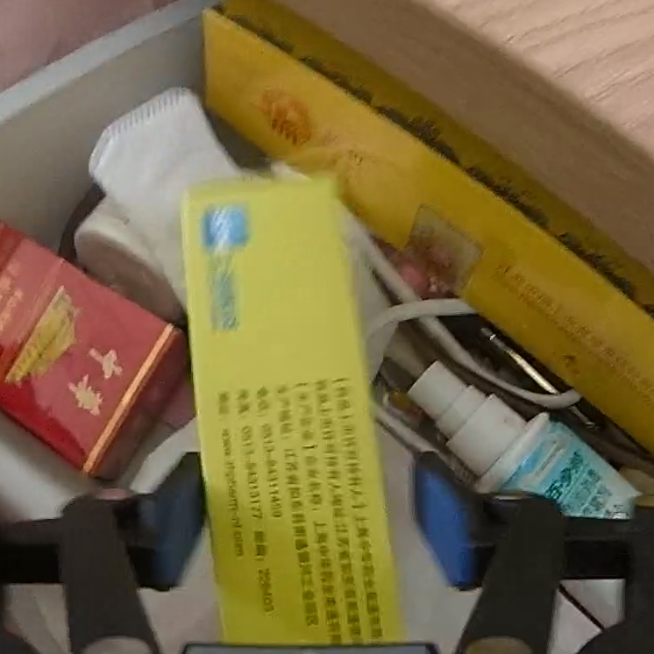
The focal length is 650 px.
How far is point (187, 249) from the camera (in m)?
0.163
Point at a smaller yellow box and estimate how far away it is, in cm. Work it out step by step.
Position in the image: (291, 466)
Opposite edges: (199, 425), (369, 404)
Span in the image = sqrt((369 - 199)^2 + (425 - 404)^2) = 171 px
Actual span ≈ 3.9 cm
Depth = focal length * actual span / span in the image = 650 * 3.9 / 171 = 14.8 cm
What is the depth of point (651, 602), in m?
0.061
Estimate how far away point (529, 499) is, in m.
0.092
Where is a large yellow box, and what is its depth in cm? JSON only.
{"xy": [422, 181], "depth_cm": 19.2}
